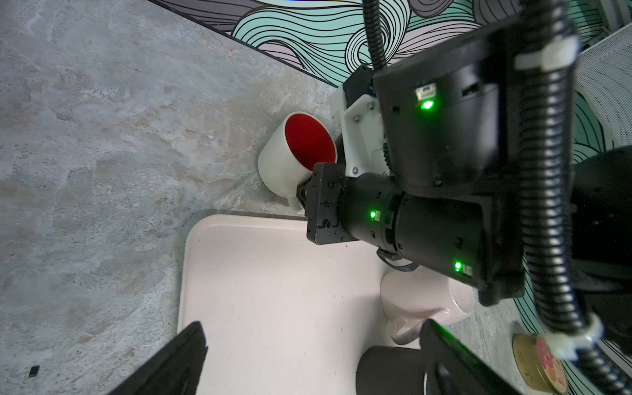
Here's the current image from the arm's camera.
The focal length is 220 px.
depth of the cream tray seen at (x=273, y=291) -> 266 millimeters.
depth of the pink mug seen at (x=421, y=300) -> 291 millimeters.
depth of pixel (x=497, y=108) -> 88 millimeters.
depth of pixel (x=517, y=24) -> 77 millimeters.
depth of pixel (x=173, y=168) -> 264 millimeters.
